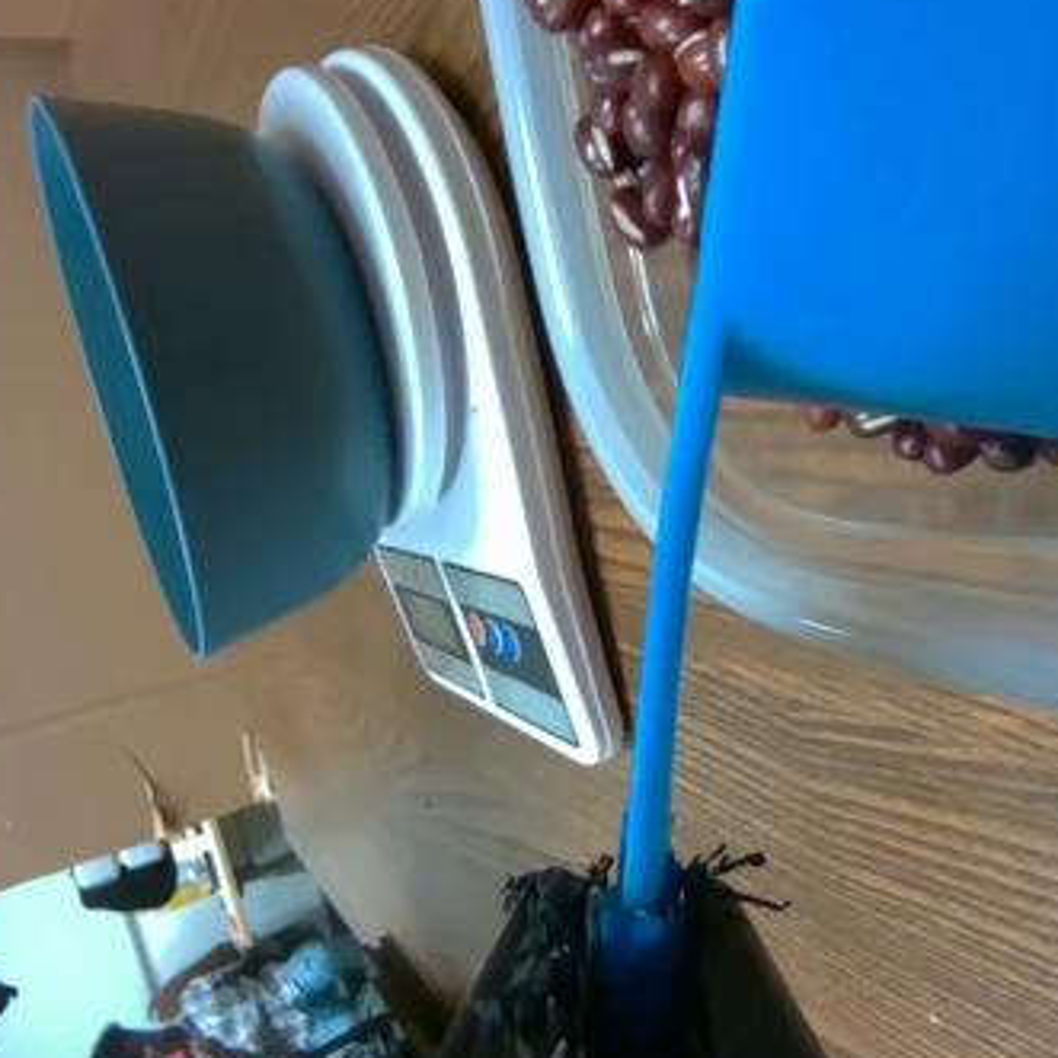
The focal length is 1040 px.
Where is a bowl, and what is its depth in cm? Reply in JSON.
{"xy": [212, 279], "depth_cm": 24.9}
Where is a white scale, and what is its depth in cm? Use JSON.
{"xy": [484, 570], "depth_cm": 32.0}
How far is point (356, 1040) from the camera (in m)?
0.633
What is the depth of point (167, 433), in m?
0.242
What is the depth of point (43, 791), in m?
0.967
